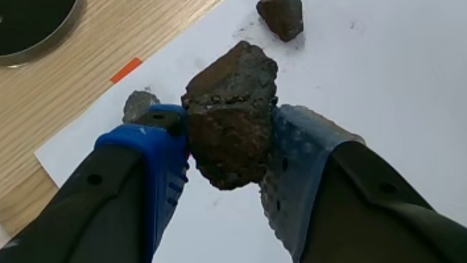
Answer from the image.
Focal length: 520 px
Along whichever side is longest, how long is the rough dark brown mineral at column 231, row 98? 4.0 cm.
